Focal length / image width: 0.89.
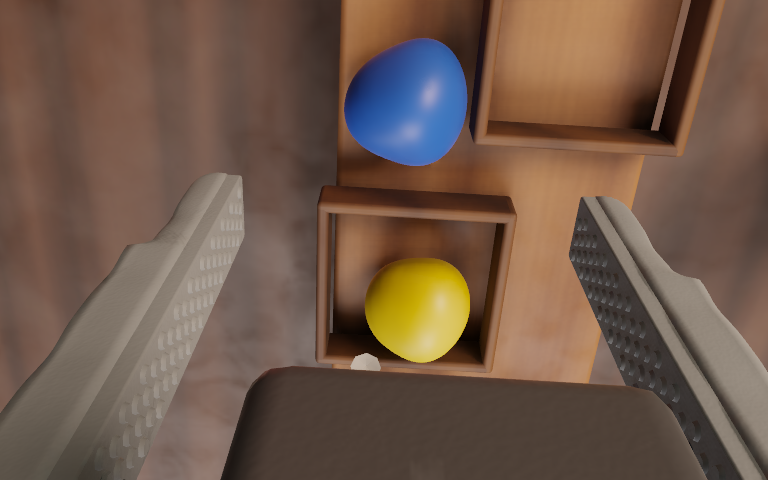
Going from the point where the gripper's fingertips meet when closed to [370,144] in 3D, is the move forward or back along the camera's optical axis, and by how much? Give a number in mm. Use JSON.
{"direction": "forward", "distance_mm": 82}

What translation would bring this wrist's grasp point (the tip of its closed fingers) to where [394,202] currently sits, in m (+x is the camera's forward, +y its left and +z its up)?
(0.113, 0.002, 0.010)

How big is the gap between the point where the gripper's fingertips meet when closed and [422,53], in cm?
9.3

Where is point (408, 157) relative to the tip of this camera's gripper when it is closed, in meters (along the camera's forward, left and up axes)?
(0.082, -0.003, 0.024)

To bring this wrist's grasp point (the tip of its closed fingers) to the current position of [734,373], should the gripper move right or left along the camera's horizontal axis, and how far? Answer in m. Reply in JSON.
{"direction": "right", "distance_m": 0.047}

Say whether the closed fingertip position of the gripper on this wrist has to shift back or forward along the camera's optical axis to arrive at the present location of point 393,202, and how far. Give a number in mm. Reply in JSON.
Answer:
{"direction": "forward", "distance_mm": 113}

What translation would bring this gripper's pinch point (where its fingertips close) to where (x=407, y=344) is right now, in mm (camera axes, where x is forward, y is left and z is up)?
(114, -4, -49)

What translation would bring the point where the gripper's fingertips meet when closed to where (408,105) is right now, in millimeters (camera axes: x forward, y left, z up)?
(66, -2, 40)

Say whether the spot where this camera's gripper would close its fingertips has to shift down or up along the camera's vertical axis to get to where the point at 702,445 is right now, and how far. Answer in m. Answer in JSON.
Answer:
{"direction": "down", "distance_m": 0.035}

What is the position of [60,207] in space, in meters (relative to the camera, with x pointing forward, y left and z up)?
(0.360, 0.170, 0.017)

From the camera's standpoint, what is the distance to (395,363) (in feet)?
1.03

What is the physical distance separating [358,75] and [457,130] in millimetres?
42

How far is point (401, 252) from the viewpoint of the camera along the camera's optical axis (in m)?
0.31

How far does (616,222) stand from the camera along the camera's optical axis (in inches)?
5.92

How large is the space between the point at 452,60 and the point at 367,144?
4.3 cm

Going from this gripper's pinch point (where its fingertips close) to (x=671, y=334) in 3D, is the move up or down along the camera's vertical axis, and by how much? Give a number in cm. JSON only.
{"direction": "down", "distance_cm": 2.2}

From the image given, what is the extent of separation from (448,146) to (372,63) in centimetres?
4.1

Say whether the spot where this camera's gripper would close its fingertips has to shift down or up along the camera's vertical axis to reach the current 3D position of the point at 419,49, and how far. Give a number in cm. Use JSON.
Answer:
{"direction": "up", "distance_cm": 6.1}

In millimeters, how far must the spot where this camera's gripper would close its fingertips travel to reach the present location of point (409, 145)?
80

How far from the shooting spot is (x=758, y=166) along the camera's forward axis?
34.1cm
